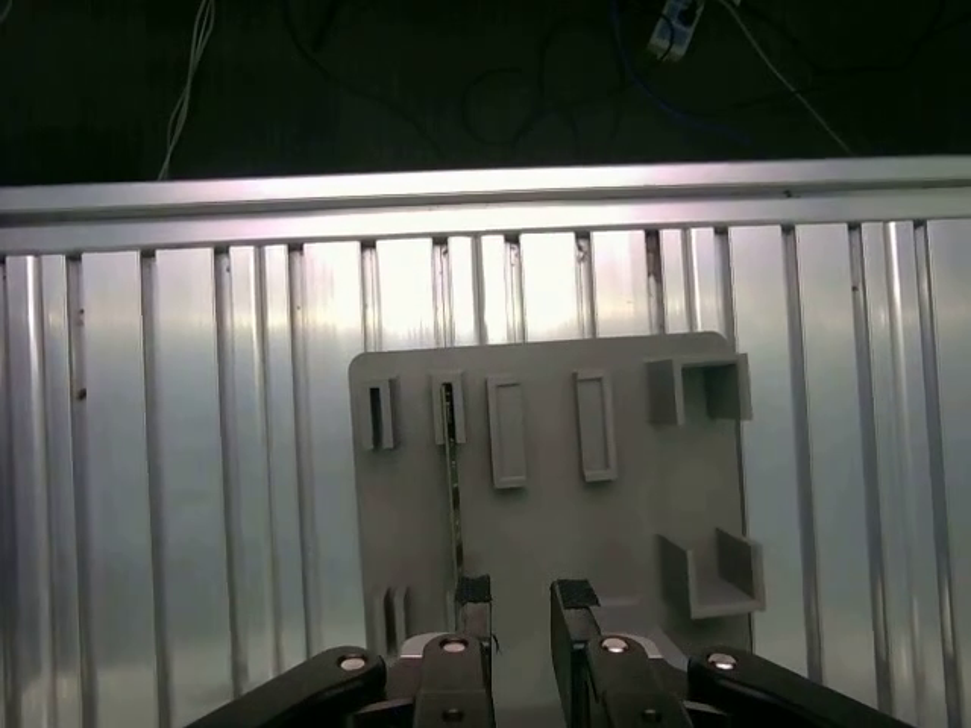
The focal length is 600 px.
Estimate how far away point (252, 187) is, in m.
0.327
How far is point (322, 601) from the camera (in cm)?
32.3
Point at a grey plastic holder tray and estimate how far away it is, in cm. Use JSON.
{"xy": [598, 446], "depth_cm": 31.6}
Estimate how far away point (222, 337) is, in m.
0.328
